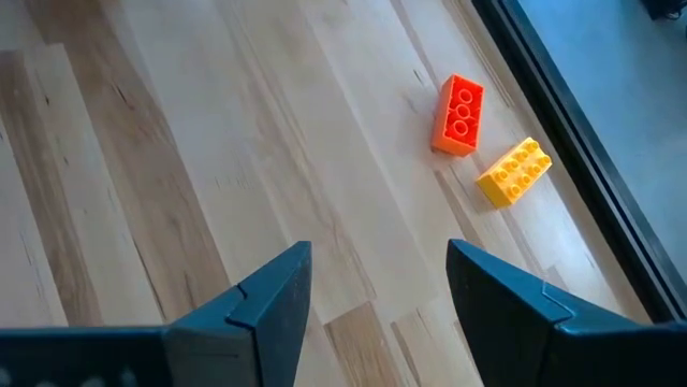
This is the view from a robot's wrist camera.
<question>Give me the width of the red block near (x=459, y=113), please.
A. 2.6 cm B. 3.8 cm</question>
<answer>B</answer>
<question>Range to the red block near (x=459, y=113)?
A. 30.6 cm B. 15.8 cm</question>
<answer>A</answer>
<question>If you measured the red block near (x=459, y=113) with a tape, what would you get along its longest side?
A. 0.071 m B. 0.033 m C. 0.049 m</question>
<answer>A</answer>
